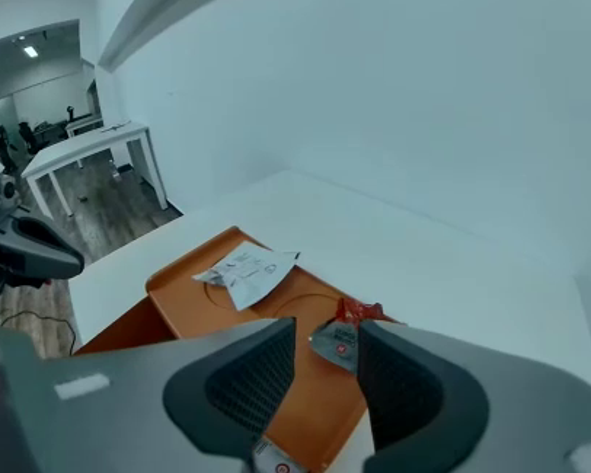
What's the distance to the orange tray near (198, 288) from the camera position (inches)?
9 in
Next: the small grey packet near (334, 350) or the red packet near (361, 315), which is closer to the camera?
the small grey packet
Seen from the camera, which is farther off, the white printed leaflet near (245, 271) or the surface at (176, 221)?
the surface at (176, 221)
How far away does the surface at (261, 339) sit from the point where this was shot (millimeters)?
84 mm
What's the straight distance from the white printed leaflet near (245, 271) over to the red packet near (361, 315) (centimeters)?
12 cm
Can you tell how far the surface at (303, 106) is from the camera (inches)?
20 in
